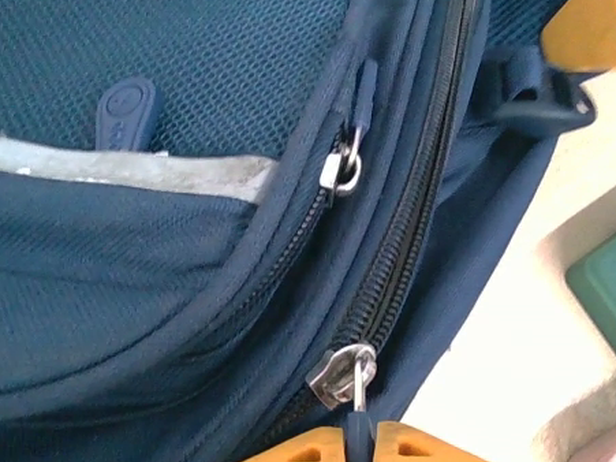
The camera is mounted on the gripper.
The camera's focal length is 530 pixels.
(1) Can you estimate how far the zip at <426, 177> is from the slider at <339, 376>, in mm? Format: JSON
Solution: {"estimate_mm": 55}
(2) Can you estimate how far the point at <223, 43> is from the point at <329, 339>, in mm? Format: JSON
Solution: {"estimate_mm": 84}
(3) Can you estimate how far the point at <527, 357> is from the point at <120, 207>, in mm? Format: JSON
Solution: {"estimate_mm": 179}
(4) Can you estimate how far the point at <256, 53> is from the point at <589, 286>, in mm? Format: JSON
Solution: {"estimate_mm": 169}
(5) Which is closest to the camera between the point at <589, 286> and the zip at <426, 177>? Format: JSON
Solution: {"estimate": "zip at <426, 177>"}
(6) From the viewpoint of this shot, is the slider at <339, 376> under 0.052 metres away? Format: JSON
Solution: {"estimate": false}
